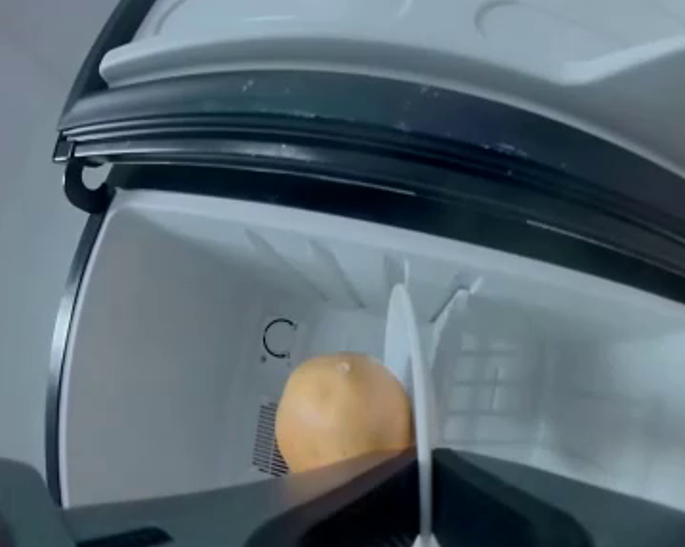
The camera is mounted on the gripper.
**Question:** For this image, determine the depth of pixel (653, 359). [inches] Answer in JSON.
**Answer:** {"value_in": 5.0}

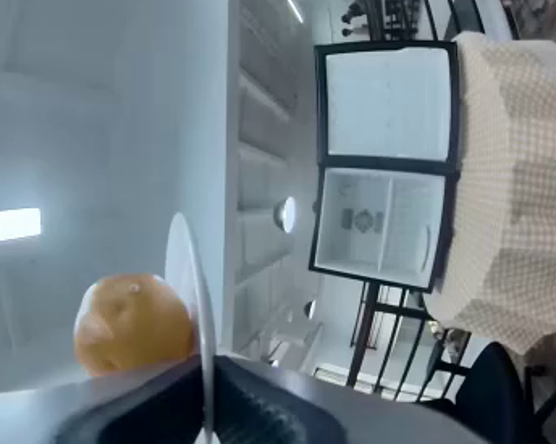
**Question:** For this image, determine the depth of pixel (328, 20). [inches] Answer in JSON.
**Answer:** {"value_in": 216.3}

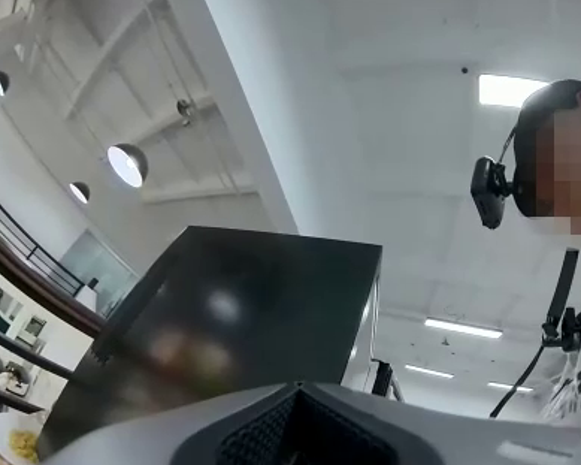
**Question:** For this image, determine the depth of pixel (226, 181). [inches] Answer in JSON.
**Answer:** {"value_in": 151.5}

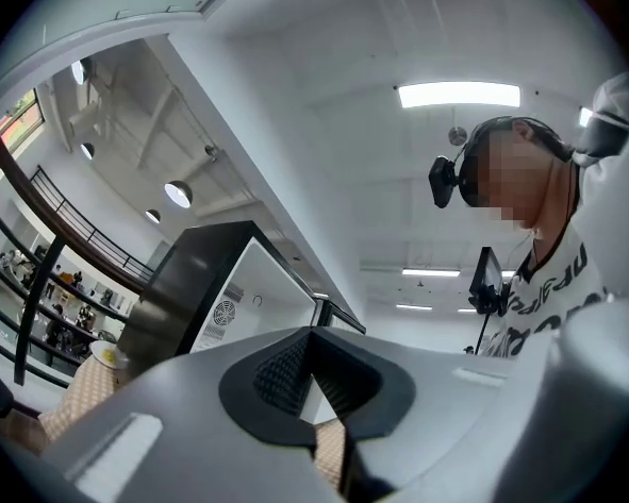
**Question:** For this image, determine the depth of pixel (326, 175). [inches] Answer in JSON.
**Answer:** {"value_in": 96.5}

